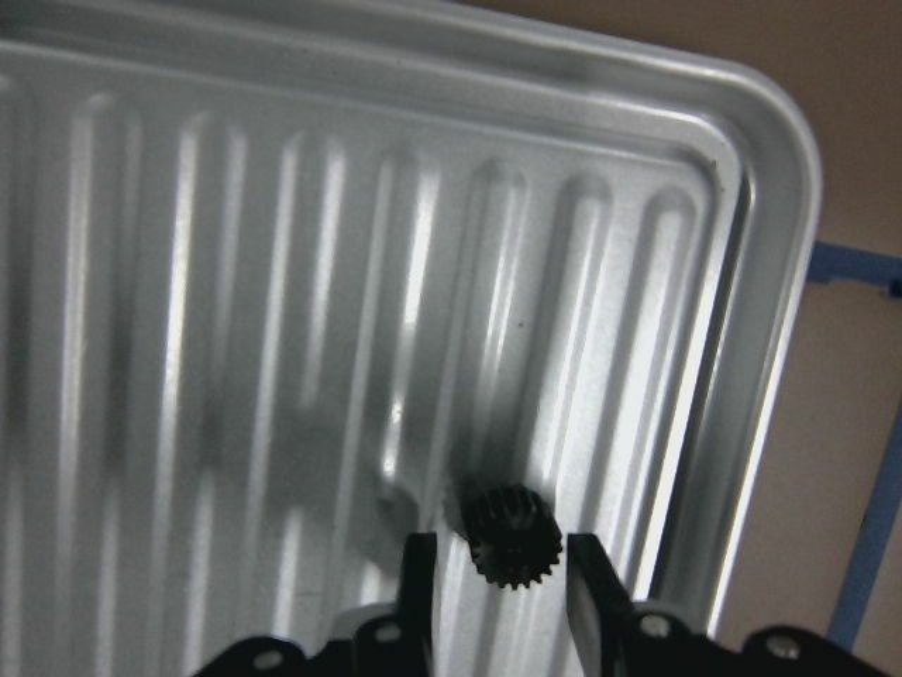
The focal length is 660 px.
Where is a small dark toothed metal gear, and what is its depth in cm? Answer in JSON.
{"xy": [509, 522], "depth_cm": 14.9}
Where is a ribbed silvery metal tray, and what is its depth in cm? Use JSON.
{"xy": [343, 260], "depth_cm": 14.4}
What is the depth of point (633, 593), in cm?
17.1
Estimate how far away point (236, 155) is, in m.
0.14
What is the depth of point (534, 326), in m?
0.15
